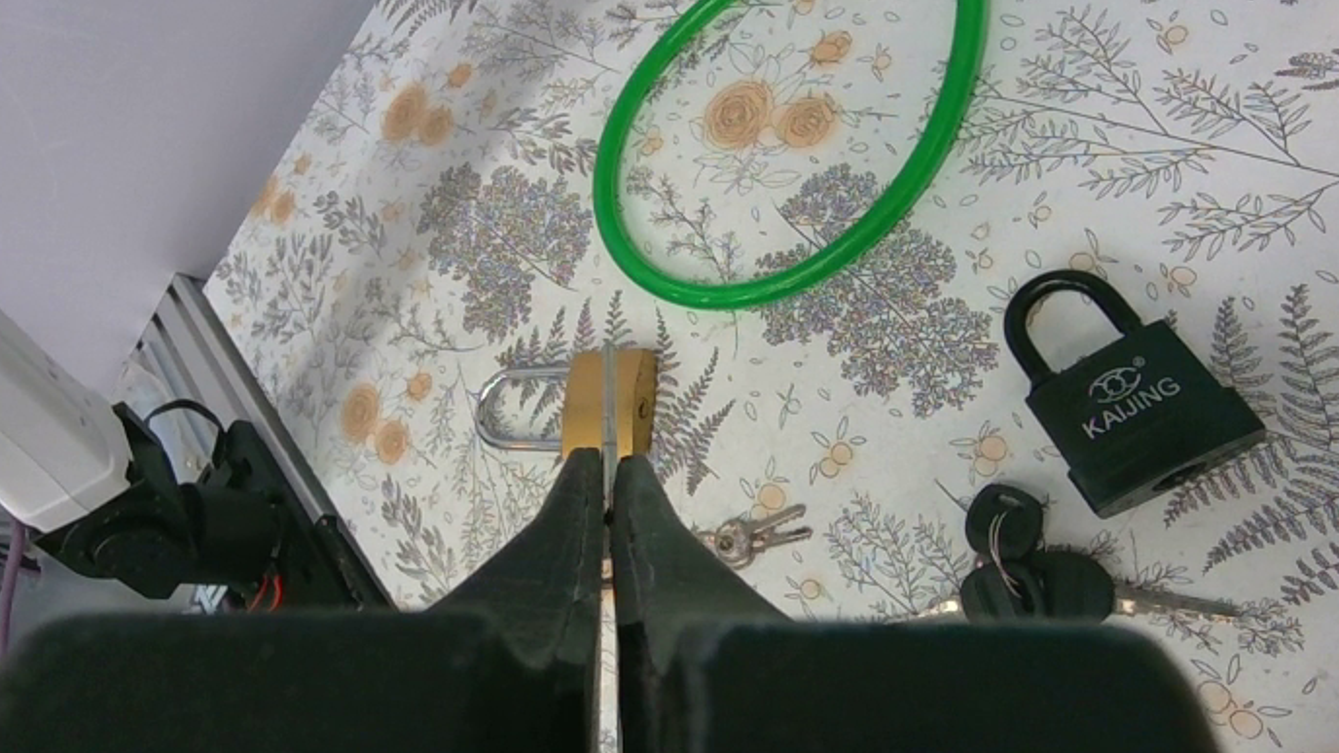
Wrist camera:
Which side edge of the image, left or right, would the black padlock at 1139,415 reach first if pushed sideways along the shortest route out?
Right

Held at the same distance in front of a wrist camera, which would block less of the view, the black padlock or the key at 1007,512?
The key

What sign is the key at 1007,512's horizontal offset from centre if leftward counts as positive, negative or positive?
Negative

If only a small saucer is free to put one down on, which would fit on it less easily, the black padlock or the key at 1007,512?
The black padlock

